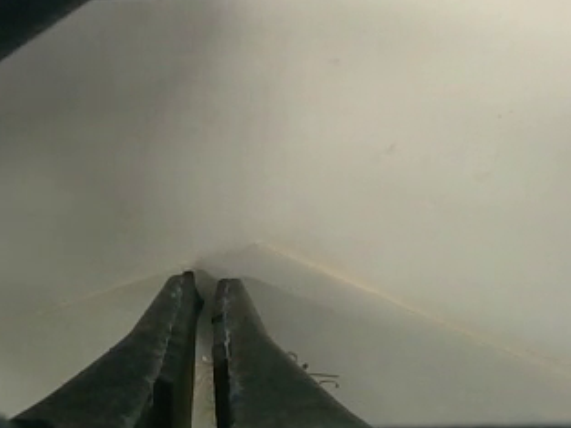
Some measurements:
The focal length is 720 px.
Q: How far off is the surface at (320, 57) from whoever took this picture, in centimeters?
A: 14
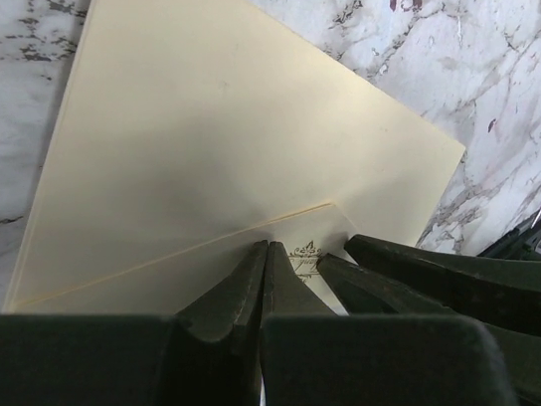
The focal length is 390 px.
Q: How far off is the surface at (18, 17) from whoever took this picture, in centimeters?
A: 8
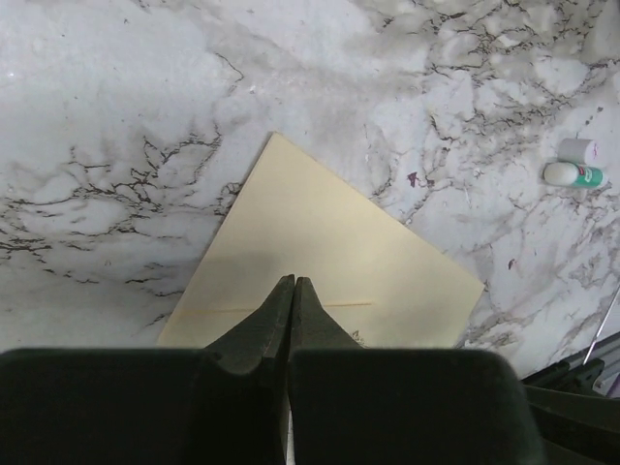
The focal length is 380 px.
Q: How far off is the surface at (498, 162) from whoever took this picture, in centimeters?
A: 27
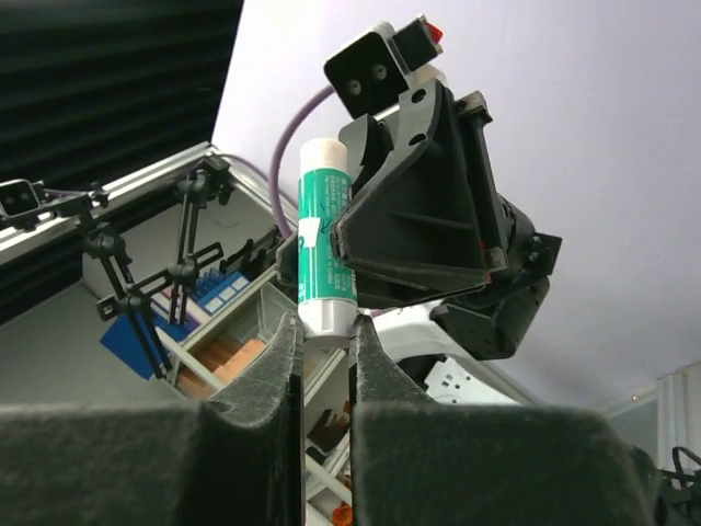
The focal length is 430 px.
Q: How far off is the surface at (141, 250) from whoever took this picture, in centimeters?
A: 328
